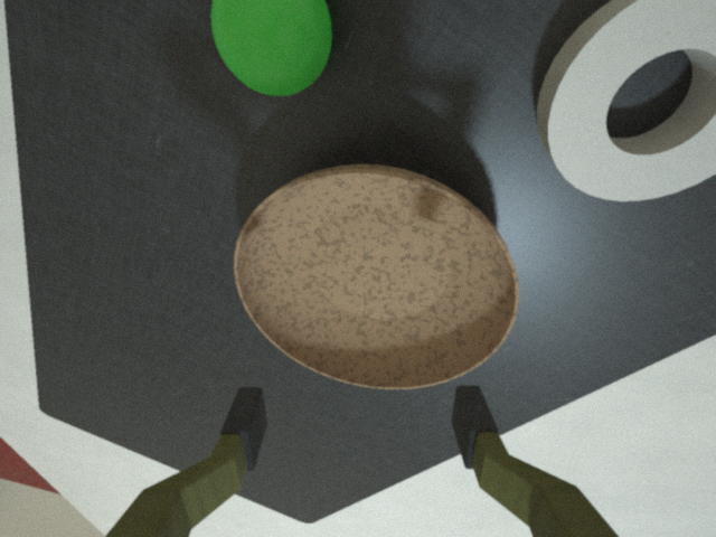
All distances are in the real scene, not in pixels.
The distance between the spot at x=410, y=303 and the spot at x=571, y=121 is 11.6 centimetres.
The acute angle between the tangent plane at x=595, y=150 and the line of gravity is 90°.
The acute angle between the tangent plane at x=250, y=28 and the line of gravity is 82°.
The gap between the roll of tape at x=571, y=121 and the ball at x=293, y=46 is 7.8 centimetres.
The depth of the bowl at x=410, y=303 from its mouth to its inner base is 2.9 centimetres.
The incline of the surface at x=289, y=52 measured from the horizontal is 36°.
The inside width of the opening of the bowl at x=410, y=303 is 13.1 centimetres.
